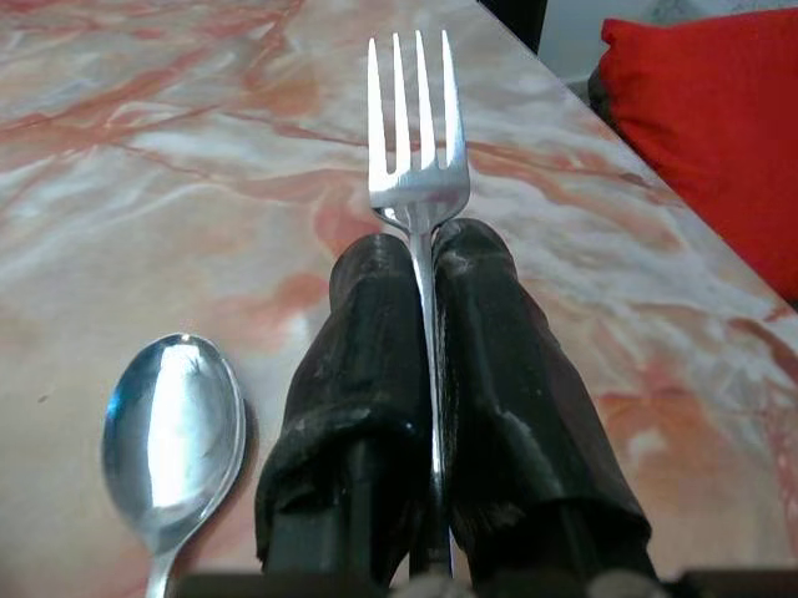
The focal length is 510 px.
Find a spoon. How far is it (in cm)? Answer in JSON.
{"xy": [172, 439], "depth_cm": 14.1}
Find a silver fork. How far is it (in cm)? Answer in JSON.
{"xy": [414, 199], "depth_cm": 11.1}
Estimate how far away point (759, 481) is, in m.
0.144
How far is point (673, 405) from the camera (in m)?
0.161
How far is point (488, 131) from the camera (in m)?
0.269
